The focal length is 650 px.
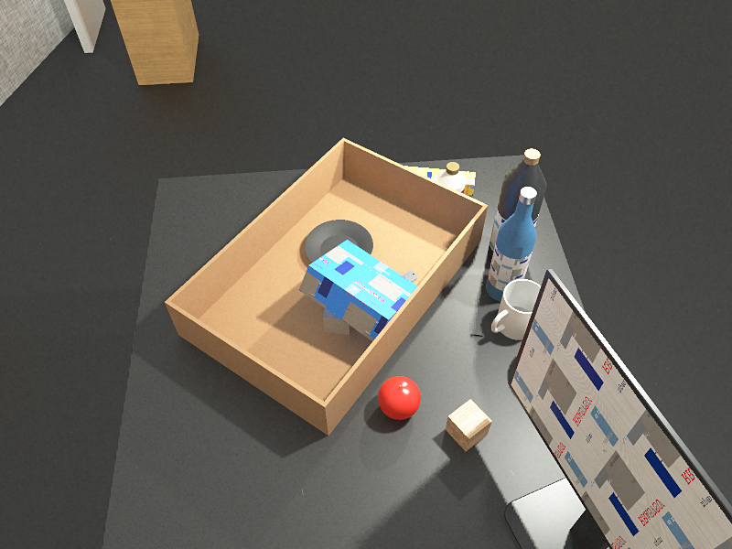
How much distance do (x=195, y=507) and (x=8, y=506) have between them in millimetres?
1203

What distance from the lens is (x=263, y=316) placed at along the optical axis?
4.639 ft

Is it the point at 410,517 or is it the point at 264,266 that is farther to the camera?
the point at 264,266

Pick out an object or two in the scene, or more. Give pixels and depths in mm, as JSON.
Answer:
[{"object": "box", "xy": [356, 288], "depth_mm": 1292}, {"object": "bottle", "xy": [512, 246], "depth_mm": 1292}, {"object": "mug", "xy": [521, 300], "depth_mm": 1405}, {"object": "cube", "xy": [468, 425], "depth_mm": 1198}]

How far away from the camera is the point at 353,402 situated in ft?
4.210

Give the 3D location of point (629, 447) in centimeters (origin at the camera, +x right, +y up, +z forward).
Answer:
(34.0, -22.3, 84.0)

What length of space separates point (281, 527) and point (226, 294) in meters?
0.530

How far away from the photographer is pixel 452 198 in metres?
1.494

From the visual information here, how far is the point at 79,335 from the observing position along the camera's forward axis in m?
2.397

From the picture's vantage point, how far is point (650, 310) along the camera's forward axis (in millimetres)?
2450

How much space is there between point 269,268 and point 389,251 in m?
0.280

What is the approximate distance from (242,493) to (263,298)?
0.432m

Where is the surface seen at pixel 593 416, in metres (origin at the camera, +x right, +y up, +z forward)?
(0.315, -0.197, 0.904)

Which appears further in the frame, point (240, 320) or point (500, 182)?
point (500, 182)

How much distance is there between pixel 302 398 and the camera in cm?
119.2

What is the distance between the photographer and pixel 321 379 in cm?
131.9

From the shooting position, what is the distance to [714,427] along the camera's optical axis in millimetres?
2160

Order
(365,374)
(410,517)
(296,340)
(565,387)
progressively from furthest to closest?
(296,340)
(365,374)
(410,517)
(565,387)
